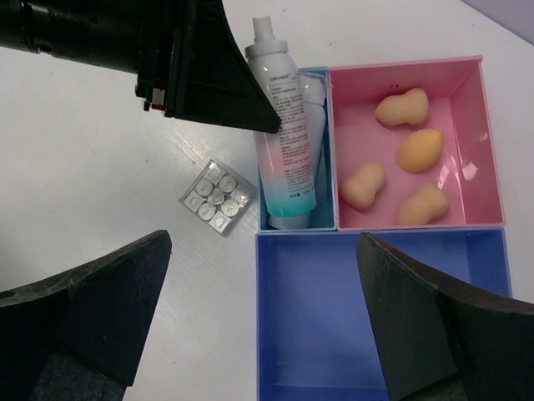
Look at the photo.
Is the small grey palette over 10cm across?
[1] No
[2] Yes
1

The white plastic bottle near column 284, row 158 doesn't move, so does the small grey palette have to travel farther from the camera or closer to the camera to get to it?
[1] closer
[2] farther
1

